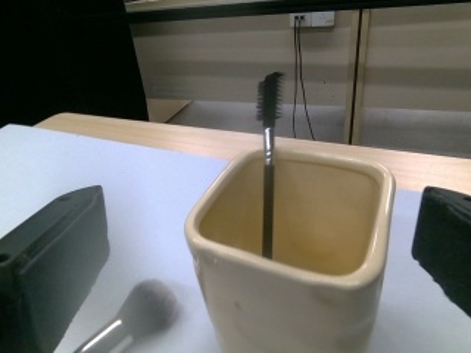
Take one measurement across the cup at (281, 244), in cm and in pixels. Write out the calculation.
Real span ≈ 7.8 cm
Endpoints: (185, 233), (387, 256)
Apparent span = √((387 - 185)² + (256 - 233)²) = 203 px
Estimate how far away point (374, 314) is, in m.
0.124
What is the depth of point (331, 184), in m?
0.175
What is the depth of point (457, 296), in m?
0.071
